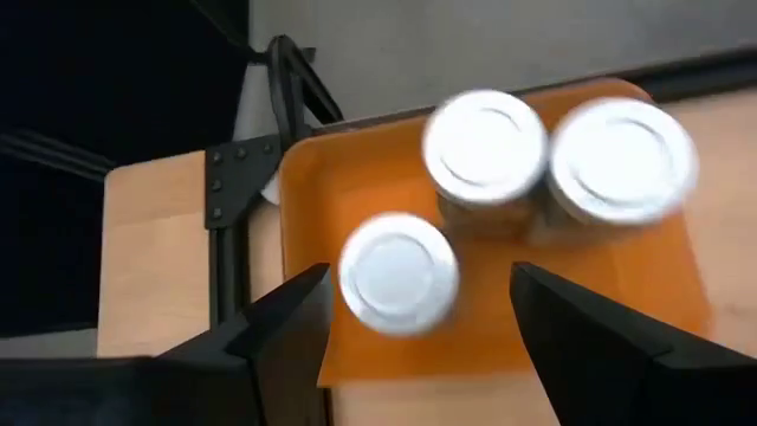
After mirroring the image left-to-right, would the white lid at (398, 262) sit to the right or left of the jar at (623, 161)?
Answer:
Right
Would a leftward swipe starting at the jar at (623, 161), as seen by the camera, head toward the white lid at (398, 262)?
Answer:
Yes
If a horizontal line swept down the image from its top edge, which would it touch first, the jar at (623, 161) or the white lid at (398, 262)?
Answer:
The jar
